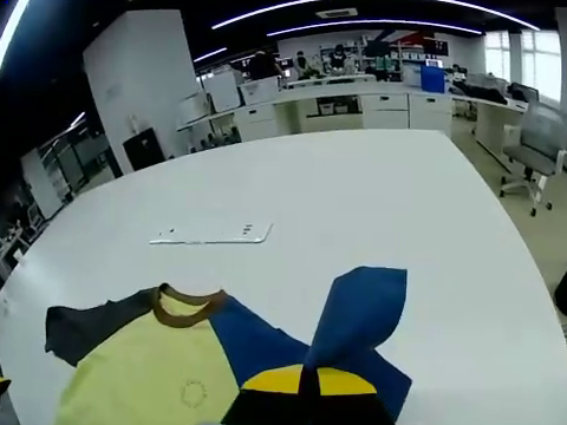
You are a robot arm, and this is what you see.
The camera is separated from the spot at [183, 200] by 25 inches.
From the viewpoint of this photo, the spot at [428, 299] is 10 inches away.
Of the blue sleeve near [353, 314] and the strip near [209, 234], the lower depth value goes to the blue sleeve.
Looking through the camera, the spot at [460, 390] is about 6 inches away.
